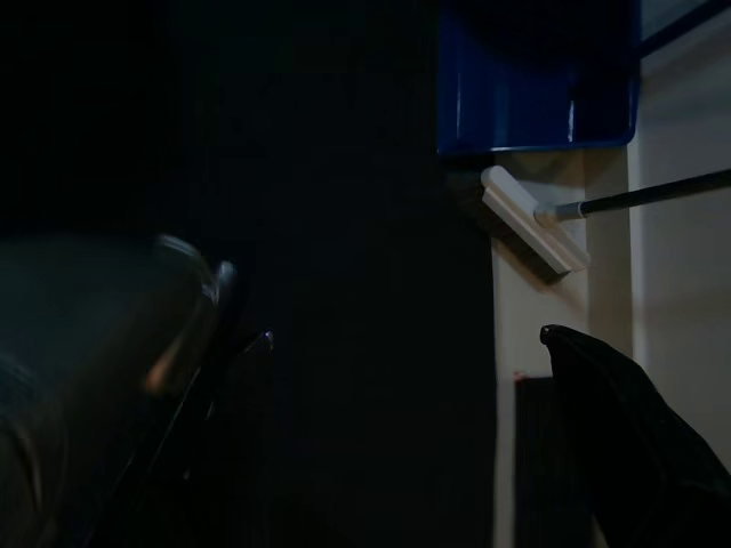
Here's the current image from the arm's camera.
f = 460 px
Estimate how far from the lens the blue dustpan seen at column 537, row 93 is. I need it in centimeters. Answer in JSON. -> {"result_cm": 64.4}
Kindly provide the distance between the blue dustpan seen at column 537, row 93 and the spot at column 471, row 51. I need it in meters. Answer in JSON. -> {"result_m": 0.111}
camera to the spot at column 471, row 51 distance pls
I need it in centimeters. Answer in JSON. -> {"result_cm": 61.7}
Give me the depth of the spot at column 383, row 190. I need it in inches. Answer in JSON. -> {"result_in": 23.6}
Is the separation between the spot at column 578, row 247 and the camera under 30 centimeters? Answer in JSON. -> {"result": false}
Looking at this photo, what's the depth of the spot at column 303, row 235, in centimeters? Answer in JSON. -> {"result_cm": 58.2}
